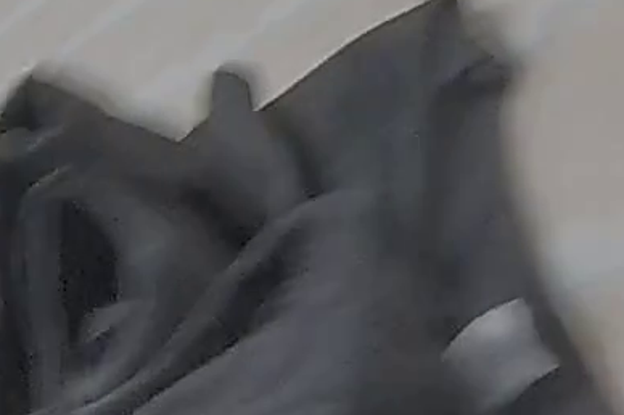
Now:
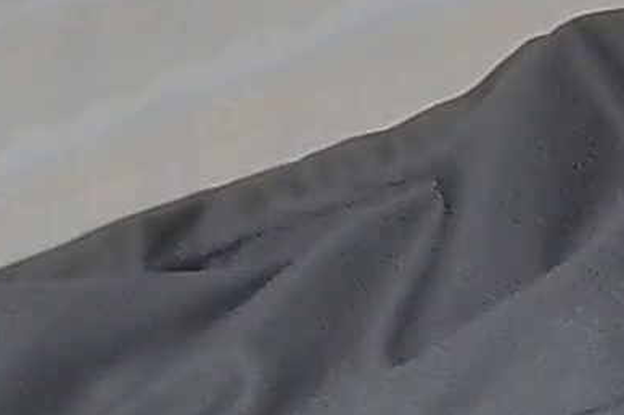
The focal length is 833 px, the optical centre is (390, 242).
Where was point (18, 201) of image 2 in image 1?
out of view
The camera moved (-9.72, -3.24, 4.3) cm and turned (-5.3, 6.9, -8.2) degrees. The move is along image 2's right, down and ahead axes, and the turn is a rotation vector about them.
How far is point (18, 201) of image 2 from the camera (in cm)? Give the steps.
In image 1: out of view, so can't triangulate
Estimated depth ~ 24.8 cm
